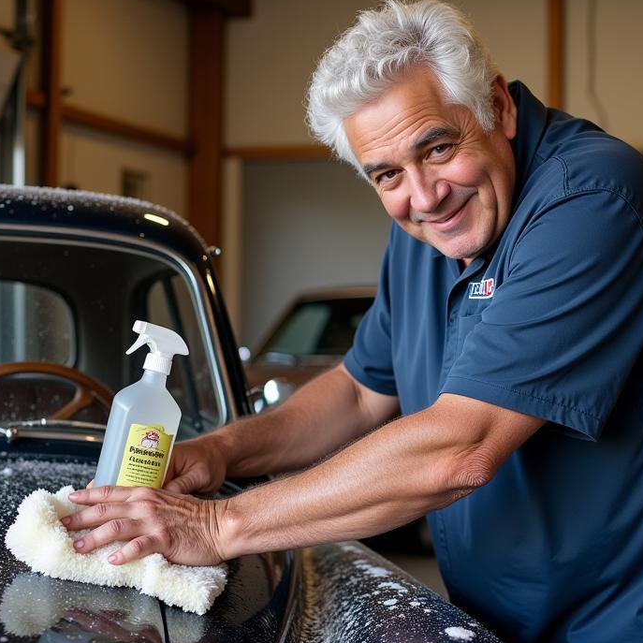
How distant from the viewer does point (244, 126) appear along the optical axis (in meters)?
11.7

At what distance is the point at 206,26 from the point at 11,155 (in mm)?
3660

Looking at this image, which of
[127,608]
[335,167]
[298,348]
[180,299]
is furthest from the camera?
[335,167]

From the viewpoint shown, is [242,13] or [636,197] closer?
[636,197]

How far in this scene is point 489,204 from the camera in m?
1.78

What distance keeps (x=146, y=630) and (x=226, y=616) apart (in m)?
0.17

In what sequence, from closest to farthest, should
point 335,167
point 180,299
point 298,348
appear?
point 180,299 → point 298,348 → point 335,167

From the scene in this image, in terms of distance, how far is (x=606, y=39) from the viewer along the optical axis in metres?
10.5

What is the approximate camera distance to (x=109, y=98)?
10.2 metres

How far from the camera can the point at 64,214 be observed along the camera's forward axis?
238 centimetres

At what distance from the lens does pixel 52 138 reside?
8987 millimetres

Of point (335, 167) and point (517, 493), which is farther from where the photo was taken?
point (335, 167)

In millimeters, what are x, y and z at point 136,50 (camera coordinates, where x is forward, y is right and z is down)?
(10626, -1649, -2417)

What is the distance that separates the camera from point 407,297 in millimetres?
2103

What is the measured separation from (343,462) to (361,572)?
48 cm

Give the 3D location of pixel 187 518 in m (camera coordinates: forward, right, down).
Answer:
(1.65, -0.19, 0.27)

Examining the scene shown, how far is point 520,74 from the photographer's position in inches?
422

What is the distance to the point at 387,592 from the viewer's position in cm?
182

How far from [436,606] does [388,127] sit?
2.31ft

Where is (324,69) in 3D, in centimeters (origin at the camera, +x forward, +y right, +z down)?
(180, 0, -38)

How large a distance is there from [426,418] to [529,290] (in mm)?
215

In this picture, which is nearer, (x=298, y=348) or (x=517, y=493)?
(x=517, y=493)

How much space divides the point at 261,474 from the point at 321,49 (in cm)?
938
